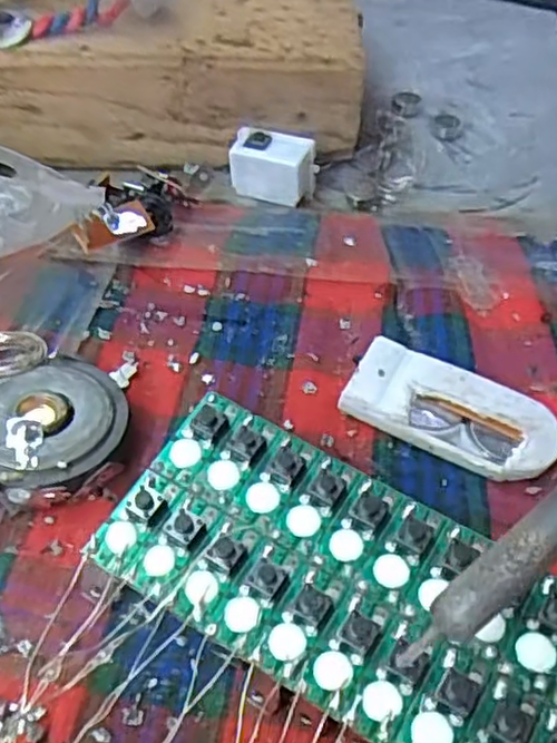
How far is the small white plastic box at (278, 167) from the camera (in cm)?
24.5
